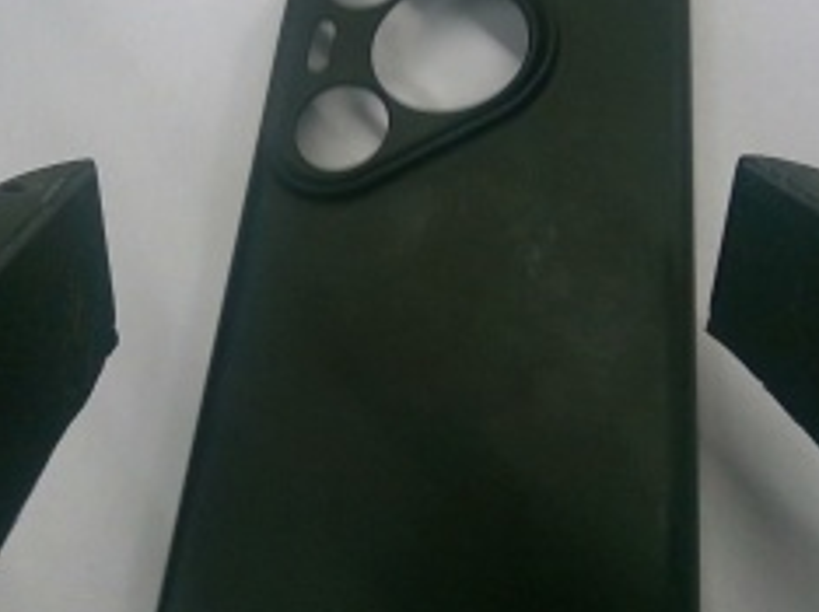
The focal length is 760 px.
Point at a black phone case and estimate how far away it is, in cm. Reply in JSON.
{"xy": [439, 480], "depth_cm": 9.9}
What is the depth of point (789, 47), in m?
0.136
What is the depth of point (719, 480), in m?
0.111
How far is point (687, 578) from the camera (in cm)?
9.0
